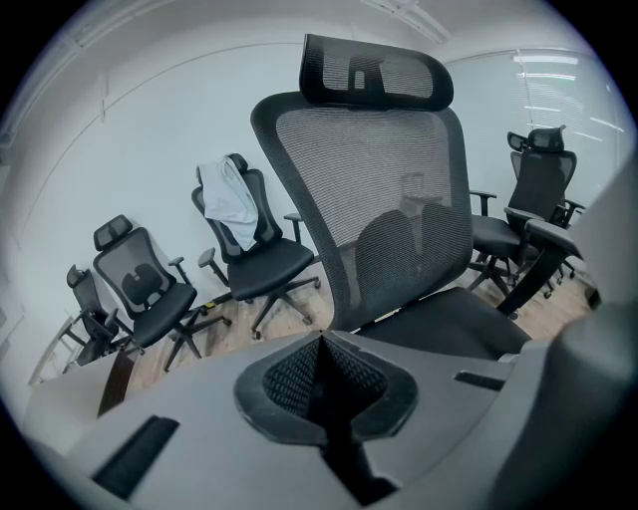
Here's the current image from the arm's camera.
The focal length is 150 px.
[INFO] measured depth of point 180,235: 92.1 cm.
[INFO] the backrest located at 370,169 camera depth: 24.6 cm.
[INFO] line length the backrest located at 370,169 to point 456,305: 46.3 cm.
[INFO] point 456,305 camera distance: 36.0 cm.
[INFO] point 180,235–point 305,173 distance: 125.3 cm.
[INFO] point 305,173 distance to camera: 22.9 cm.
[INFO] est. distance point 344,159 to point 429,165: 19.9 cm.
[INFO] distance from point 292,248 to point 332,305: 48.1 cm.
